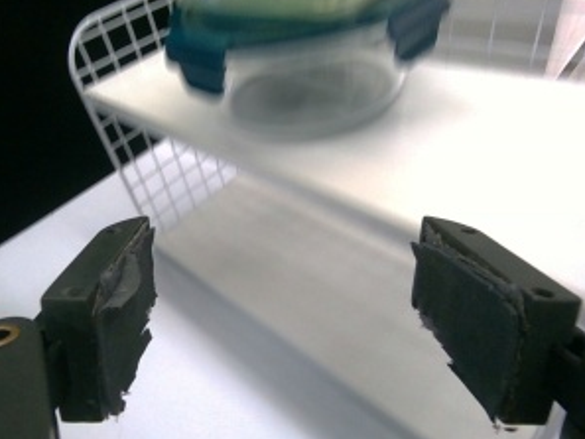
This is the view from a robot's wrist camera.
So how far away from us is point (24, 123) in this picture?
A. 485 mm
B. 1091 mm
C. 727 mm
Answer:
B
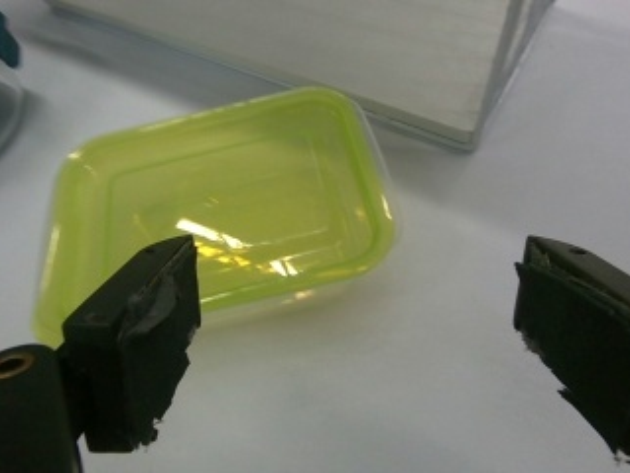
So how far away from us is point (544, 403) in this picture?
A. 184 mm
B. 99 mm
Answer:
A
